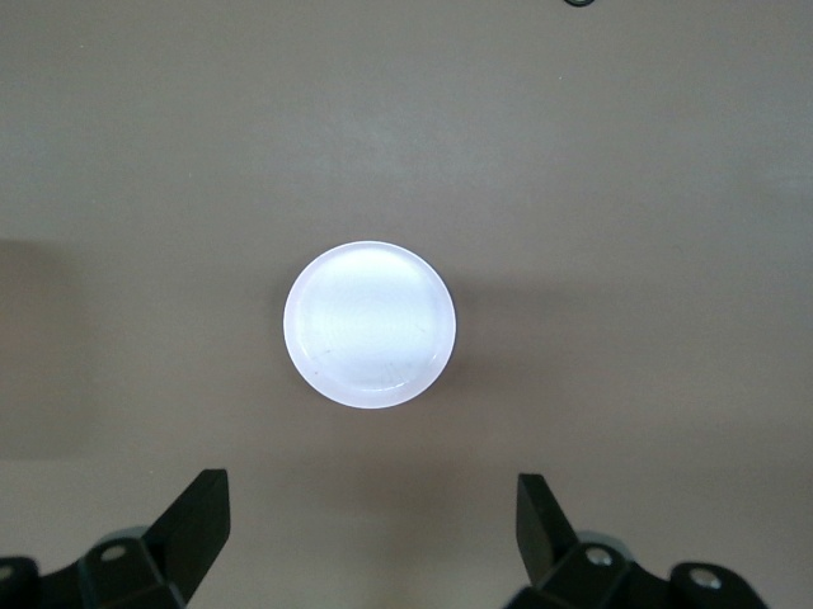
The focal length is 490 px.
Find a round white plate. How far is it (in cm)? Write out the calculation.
Position in the image: (370, 325)
Endpoints: (283, 325), (455, 325)
Size in pixels = 455 - 283 = 172 px
True size ~ 18.5 cm
Distance = focal length * true size / size in pixels = 490 * 18.5 / 172 = 52.7 cm
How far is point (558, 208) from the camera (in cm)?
52.7
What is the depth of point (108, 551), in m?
0.109
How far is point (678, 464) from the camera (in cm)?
57.6
